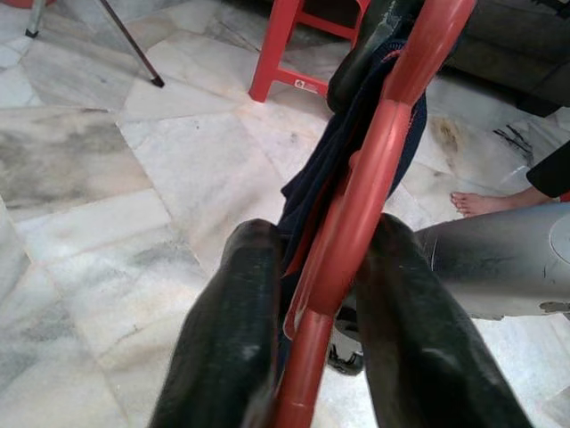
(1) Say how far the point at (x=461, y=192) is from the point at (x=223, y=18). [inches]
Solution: ~43.5 in
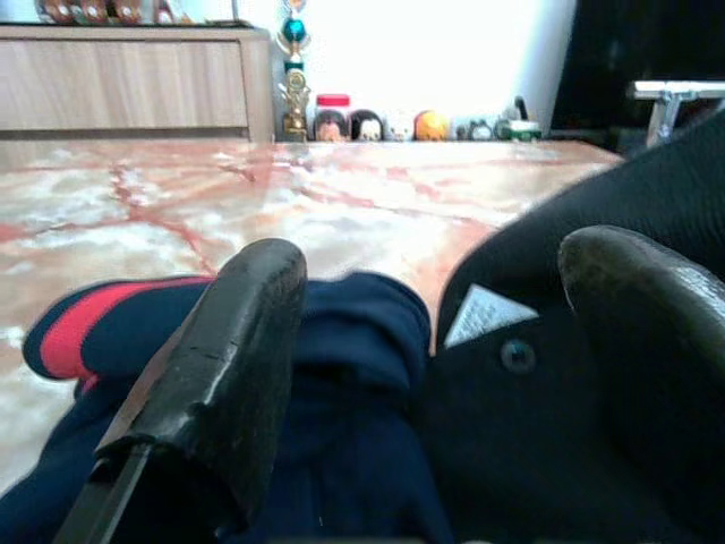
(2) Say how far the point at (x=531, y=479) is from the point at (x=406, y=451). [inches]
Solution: ~1.6 in
